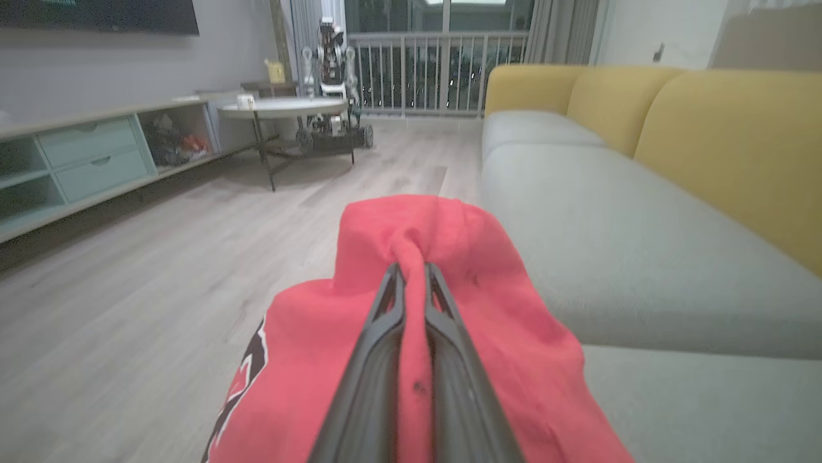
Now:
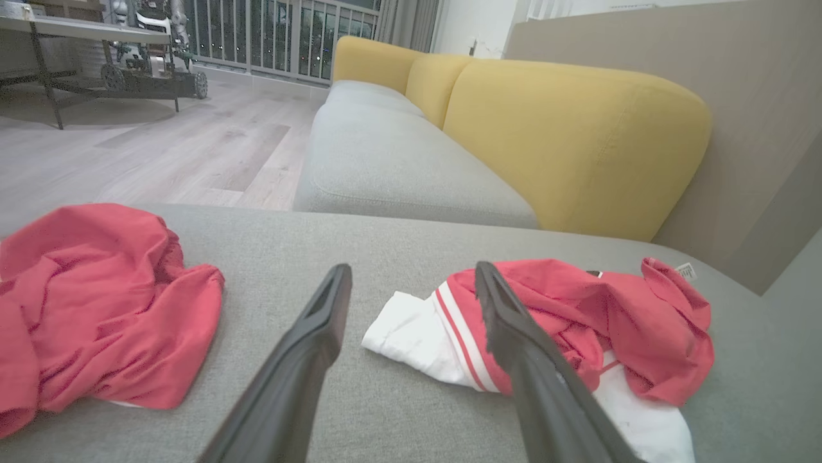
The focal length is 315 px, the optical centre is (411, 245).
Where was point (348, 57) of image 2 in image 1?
[501, 88]
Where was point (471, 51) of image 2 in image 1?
[656, 57]
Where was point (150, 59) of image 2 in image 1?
[330, 120]
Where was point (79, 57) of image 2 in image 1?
[279, 125]
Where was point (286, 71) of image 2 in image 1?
[436, 108]
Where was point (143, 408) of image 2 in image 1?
out of view
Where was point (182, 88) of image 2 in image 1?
[354, 141]
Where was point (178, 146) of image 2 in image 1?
[359, 200]
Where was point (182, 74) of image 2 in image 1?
[354, 129]
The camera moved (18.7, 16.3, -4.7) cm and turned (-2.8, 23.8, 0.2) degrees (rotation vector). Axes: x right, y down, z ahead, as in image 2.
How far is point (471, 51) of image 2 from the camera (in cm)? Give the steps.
Match in image 1: (656, 57)
Lens distortion: too large to triangulate
Estimated depth ≈ 221.0 cm
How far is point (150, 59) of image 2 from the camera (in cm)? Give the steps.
Match in image 1: (330, 120)
Lens distortion: too large to triangulate
Estimated depth ≈ 219.6 cm
